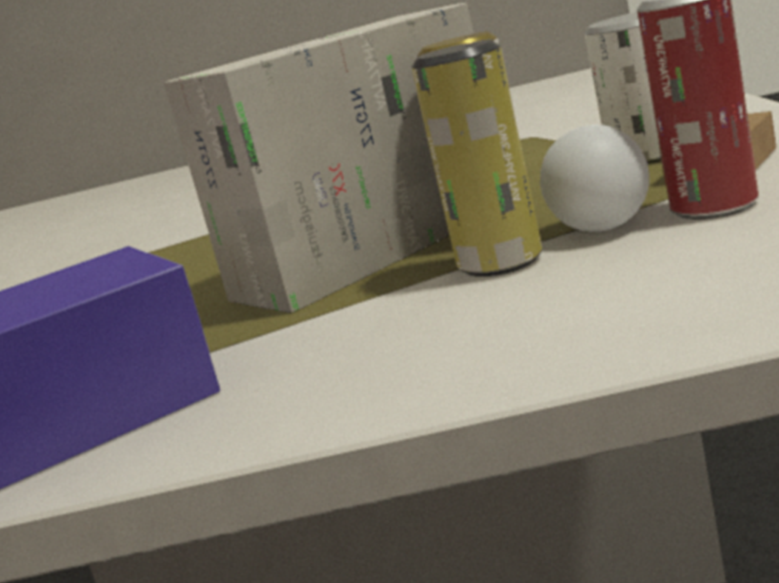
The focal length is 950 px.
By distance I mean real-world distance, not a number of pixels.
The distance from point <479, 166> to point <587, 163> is 7.0 cm.
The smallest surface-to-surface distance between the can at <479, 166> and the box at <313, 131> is 5.7 cm.
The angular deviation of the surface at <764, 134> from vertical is 0°.
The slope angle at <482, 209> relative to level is 90°.
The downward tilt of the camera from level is 18°.
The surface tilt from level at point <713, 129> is 90°.
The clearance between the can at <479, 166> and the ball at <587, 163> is 1.3 cm.
